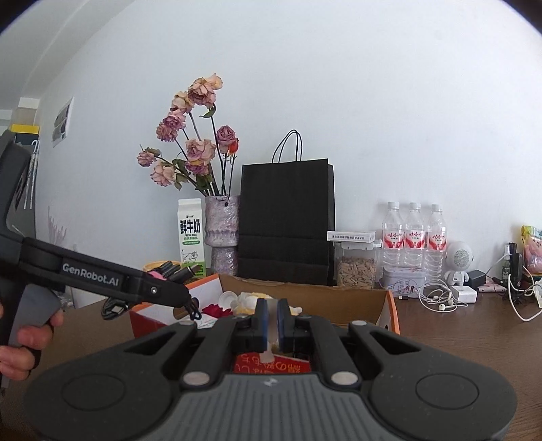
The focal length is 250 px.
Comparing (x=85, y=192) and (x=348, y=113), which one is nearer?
(x=348, y=113)

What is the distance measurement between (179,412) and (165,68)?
1276 mm

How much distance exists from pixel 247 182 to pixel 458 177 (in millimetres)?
610

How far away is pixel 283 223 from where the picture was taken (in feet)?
2.135

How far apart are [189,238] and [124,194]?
61.8cm

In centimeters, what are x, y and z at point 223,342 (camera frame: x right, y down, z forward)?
(-1.5, 3.1, 7.5)

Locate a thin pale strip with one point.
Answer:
(267, 357)

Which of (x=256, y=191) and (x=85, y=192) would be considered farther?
(x=85, y=192)

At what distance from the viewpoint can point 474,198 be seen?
0.538m

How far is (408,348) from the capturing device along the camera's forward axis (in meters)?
0.067

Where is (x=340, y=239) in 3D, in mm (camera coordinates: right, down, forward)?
(151, -13, 538)

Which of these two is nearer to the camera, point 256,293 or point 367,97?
point 256,293

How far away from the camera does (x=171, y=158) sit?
89.7 centimetres

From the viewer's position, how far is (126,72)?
982 millimetres

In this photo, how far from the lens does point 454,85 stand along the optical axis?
19.52 inches

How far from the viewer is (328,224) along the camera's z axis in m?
0.602

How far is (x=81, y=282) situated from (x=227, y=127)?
0.591 meters

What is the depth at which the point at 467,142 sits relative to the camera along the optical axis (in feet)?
1.706
